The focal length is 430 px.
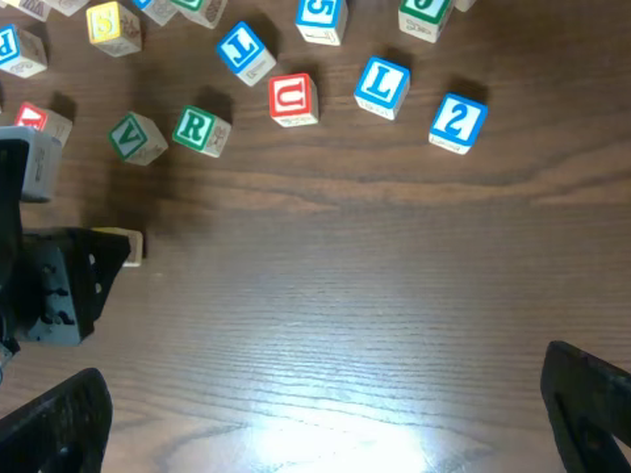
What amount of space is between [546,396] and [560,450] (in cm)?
1.1

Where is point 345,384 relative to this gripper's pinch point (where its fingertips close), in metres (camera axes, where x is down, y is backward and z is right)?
(0.082, -0.242, 0.025)

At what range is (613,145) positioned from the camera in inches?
11.51

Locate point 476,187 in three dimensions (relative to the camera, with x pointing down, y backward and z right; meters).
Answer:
(-0.036, -0.312, 0.118)

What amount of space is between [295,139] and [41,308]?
0.691 ft

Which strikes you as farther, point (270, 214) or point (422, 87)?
point (270, 214)

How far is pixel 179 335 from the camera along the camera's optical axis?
36.8cm

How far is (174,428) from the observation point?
14.61 inches

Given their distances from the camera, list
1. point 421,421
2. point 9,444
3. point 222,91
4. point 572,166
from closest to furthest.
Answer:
1. point 9,444
2. point 572,166
3. point 421,421
4. point 222,91

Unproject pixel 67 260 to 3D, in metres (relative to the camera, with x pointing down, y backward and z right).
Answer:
(0.014, -0.242, -0.143)

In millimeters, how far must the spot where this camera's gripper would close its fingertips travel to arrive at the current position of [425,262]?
242

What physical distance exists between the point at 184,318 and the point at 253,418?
102mm

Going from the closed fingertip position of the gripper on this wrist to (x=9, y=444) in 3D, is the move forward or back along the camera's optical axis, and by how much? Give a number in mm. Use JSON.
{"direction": "back", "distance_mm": 29}

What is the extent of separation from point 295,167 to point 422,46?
132 mm

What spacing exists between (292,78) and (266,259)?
0.142 meters

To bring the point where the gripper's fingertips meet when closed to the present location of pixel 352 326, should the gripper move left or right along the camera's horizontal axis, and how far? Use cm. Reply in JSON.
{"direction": "right", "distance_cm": 3.1}

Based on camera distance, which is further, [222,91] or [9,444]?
[222,91]

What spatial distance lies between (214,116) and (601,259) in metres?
0.297

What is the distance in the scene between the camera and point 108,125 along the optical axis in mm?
379

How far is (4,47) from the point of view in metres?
0.366

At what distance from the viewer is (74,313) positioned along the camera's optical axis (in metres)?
0.250

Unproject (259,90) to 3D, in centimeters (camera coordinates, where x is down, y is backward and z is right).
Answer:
(-12.0, -34.7, -4.6)

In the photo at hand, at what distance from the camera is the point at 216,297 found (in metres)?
0.359

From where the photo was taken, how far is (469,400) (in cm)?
31.6

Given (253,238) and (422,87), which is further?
(253,238)

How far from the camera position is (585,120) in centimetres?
29.6

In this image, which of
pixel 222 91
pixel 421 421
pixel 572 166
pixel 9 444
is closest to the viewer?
pixel 9 444
